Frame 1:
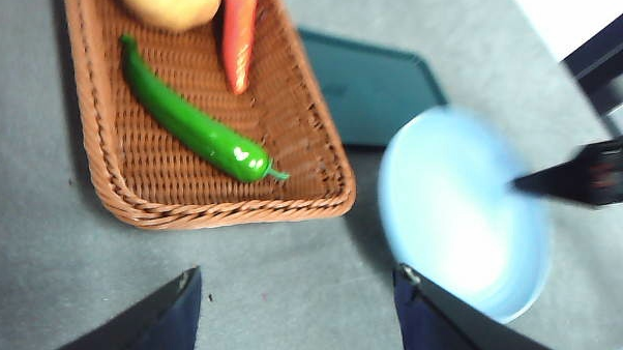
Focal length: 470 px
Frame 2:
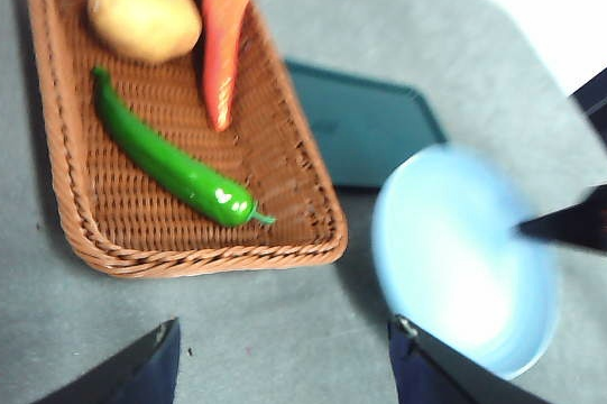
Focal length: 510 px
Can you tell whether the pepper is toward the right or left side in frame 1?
Left

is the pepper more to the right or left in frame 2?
Left

